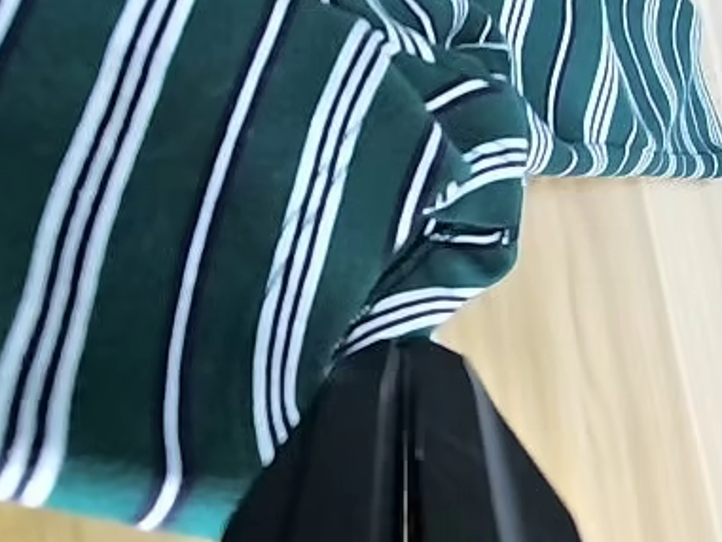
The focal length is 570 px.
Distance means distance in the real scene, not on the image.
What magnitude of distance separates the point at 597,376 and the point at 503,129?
118 millimetres

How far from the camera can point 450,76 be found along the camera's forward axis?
0.14 m

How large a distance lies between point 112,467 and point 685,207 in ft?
0.92

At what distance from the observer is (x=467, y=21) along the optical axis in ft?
0.58

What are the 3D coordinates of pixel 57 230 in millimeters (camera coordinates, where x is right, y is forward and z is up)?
(-48, 90, 6)

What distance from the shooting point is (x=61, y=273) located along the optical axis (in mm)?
90

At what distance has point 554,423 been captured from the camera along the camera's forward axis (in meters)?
0.19

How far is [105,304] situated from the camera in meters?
0.09

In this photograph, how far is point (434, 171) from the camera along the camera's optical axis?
0.12 m

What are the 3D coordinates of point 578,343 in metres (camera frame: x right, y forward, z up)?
(0.079, 0.209, -0.027)

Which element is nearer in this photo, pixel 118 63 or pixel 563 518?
pixel 563 518

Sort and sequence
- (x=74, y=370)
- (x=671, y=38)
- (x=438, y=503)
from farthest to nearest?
(x=671, y=38), (x=74, y=370), (x=438, y=503)

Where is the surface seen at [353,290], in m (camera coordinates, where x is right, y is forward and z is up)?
(-0.001, 0.105, -0.004)

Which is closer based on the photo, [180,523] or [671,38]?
[180,523]

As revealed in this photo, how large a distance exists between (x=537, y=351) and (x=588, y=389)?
35 millimetres

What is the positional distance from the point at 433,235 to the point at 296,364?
40 mm

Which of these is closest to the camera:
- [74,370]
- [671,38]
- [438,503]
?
[438,503]

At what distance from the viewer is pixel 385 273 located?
0.11 metres

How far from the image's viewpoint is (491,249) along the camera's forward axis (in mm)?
128

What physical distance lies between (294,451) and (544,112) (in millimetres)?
174

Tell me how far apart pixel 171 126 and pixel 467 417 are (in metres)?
0.07

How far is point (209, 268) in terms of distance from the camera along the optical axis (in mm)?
97

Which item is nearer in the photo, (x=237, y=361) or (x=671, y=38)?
(x=237, y=361)
